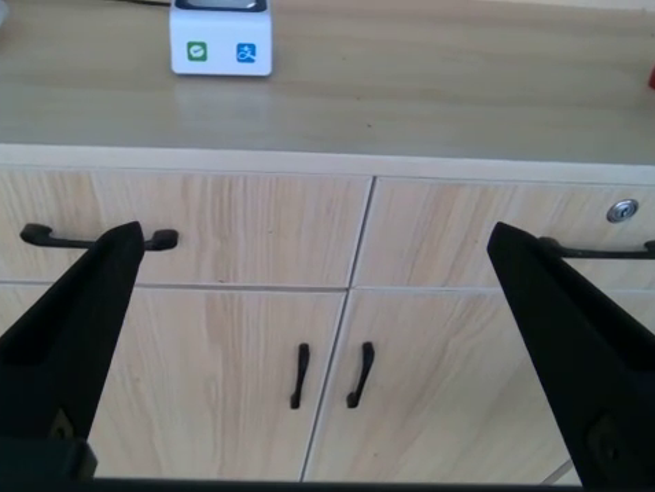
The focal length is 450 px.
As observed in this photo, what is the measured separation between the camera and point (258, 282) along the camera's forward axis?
1.387 ft

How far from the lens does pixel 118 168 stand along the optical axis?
327 millimetres

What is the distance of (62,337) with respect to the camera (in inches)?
3.19

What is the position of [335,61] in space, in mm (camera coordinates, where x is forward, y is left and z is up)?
(486, -8, 197)

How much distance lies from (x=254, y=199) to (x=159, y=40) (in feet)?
0.827

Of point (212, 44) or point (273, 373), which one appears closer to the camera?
point (212, 44)

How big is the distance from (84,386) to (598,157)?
1.354ft

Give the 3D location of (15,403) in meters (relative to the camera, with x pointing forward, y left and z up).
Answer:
(0.067, 0.050, -0.025)

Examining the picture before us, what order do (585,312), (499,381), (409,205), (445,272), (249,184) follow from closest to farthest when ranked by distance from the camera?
(585,312)
(249,184)
(409,205)
(445,272)
(499,381)

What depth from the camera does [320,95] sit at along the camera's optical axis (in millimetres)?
417

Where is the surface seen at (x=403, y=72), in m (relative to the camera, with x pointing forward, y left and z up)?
(0.482, -0.078, 0.182)

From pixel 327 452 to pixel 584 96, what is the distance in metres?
0.578

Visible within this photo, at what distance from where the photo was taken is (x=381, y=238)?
1.310ft

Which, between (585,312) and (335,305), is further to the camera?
(335,305)

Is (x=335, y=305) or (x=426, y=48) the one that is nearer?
(x=335, y=305)

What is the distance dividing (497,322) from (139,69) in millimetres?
450

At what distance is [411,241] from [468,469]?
1.856 ft

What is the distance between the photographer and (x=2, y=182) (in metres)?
0.325

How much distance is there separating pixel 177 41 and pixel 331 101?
0.484 feet

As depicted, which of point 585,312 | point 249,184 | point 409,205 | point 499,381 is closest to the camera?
point 585,312

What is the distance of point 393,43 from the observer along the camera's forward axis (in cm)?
54.4

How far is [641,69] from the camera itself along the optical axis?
0.564m

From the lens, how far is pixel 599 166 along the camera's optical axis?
378 mm
